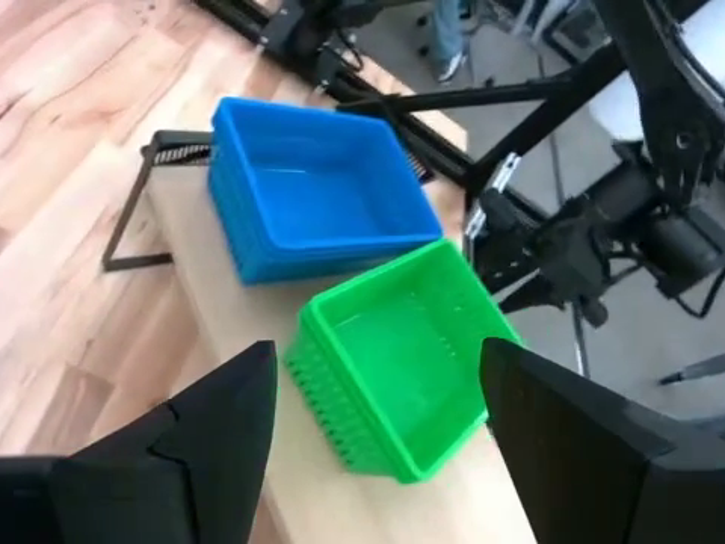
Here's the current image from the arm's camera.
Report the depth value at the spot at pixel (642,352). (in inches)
106.3 inches.
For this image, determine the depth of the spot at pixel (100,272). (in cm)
42.7 centimetres.
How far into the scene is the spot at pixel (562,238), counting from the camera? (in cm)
48.5 centimetres.
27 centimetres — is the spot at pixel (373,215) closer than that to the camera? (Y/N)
N.
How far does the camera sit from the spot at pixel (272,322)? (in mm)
333 millimetres.
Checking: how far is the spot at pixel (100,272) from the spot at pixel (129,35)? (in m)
0.345 metres.
